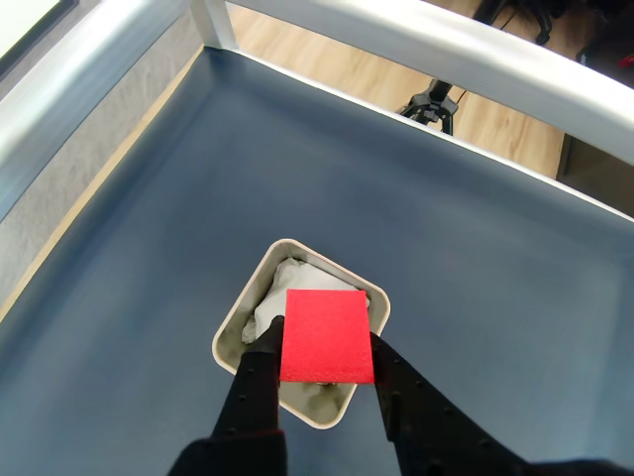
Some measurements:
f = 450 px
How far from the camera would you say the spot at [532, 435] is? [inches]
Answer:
Somewhere near 9.9 in.
